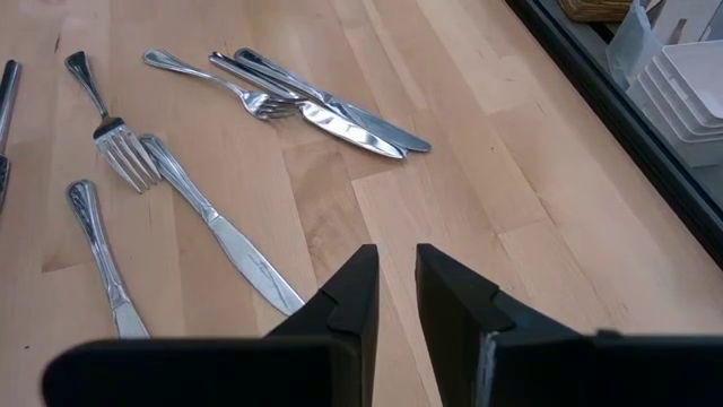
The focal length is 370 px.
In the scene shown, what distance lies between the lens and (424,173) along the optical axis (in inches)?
12.17

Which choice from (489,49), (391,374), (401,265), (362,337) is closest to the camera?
(362,337)

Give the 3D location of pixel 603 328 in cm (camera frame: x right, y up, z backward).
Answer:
(16.7, -8.8, -25.1)

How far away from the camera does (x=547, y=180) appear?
1.009 feet

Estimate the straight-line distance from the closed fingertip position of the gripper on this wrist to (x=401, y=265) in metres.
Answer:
0.165

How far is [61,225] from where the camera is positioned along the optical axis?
0.281 metres

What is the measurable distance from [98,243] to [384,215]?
215mm

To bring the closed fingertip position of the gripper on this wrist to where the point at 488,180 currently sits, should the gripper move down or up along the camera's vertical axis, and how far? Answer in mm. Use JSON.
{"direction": "up", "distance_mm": 35}

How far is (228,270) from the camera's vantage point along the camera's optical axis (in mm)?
267

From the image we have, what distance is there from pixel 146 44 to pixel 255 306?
304mm

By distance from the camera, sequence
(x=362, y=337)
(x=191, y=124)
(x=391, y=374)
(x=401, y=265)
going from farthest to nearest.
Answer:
(x=191, y=124), (x=401, y=265), (x=391, y=374), (x=362, y=337)

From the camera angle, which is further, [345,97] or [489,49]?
[489,49]

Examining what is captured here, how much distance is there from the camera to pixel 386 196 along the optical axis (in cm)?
29.8

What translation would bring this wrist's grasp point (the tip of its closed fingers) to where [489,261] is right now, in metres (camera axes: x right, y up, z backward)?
(0.086, -0.027, -0.164)

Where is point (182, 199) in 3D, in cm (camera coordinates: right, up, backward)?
(-14.2, 0.1, -29.3)

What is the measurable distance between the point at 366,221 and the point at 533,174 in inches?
5.84

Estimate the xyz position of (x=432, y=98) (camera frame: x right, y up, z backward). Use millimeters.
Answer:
(68, 96, -349)

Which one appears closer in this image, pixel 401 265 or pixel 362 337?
pixel 362 337

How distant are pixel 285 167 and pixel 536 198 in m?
0.208

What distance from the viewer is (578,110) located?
344 mm

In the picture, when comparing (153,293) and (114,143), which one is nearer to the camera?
(153,293)

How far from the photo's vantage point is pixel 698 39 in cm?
140.4

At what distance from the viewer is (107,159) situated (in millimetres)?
310

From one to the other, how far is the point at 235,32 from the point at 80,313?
29.7 cm

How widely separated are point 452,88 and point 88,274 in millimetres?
340

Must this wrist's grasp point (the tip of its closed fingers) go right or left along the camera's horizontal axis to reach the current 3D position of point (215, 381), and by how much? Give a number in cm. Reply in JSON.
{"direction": "left", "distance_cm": 2.4}

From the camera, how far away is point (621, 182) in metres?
0.307
